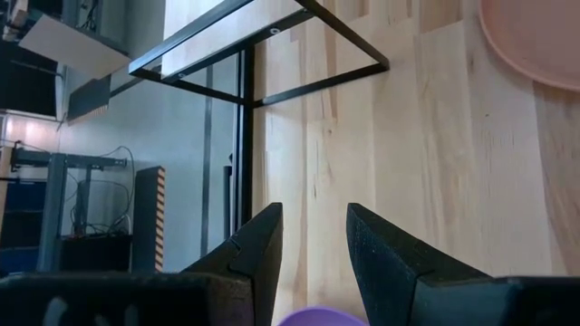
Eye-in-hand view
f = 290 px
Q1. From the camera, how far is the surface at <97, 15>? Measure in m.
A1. 2.799 metres.

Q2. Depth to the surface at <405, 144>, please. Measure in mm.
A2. Somewhere near 290 millimetres.

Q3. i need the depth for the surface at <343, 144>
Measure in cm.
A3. I'd estimate 33.3 centimetres.

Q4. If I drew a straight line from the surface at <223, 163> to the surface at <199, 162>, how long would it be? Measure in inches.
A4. The distance is about 9.8 inches.

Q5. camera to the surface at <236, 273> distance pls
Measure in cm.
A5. 5.8 centimetres or so.

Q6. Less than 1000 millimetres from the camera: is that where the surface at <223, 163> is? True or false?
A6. False.

